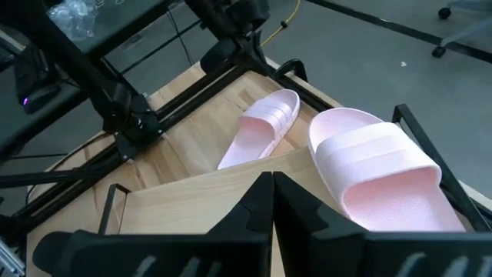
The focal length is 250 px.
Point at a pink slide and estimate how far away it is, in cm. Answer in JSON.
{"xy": [267, 119], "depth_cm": 50.8}
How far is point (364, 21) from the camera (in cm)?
207.3
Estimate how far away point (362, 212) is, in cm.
25.1
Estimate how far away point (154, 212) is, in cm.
35.7
